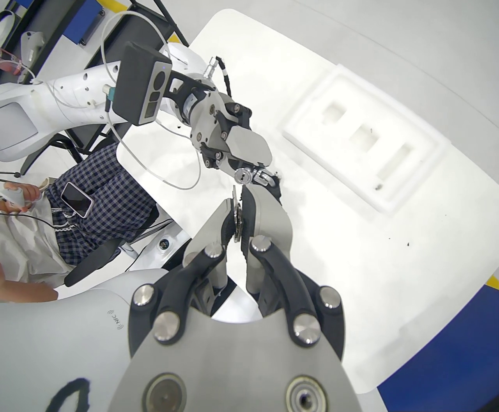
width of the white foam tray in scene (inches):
8.6
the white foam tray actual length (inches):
12.9
